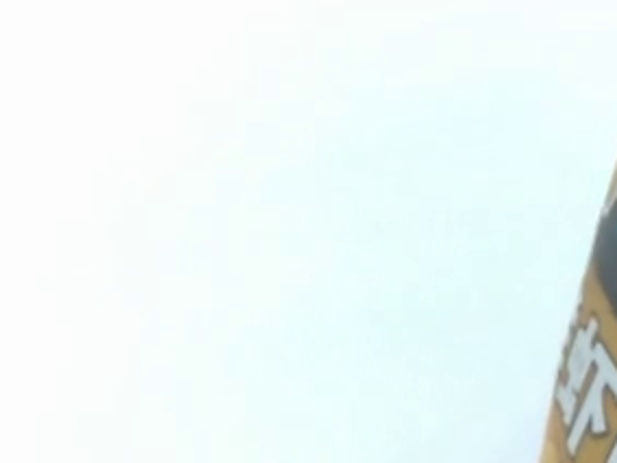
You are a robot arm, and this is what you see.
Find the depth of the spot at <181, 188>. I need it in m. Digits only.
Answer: 0.47
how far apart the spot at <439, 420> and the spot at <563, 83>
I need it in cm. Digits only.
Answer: 14
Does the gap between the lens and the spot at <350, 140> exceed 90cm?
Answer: No
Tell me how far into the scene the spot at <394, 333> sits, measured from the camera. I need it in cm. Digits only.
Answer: 49
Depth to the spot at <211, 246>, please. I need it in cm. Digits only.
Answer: 47
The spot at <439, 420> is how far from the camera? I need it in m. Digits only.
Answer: 0.50
